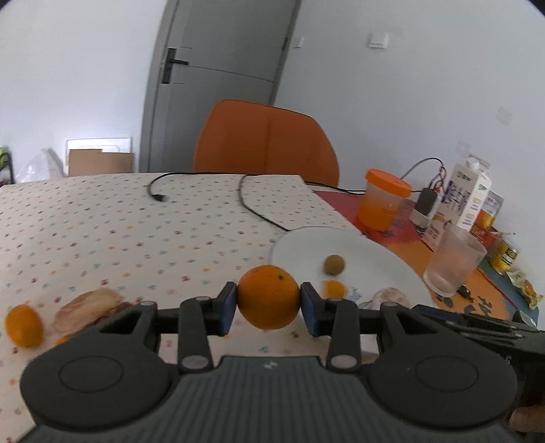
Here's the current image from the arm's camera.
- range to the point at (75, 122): 44 in
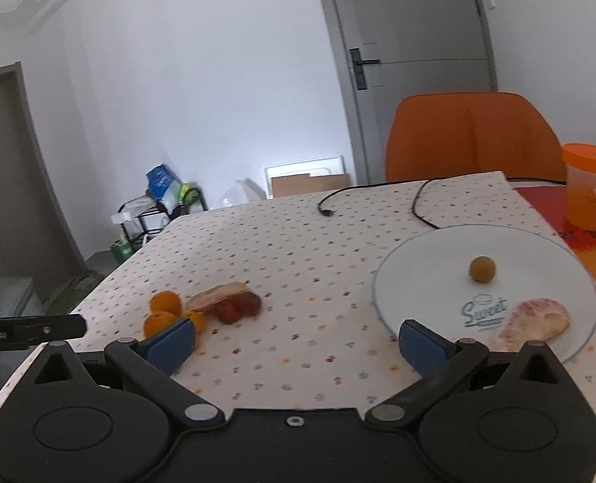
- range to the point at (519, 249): 11 in
